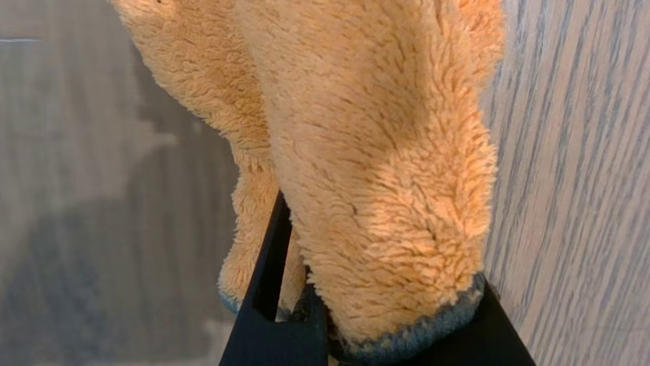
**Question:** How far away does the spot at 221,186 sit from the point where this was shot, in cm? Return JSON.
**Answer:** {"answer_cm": 16.6}

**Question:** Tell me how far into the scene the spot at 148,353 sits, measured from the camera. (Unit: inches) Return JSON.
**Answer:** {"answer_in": 7.5}

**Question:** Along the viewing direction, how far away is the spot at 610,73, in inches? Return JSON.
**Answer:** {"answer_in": 6.7}

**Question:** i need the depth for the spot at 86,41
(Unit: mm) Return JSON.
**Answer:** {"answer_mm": 141}

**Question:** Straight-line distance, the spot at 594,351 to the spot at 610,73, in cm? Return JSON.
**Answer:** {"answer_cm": 13.2}

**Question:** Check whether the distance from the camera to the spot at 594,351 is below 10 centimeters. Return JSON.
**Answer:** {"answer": false}

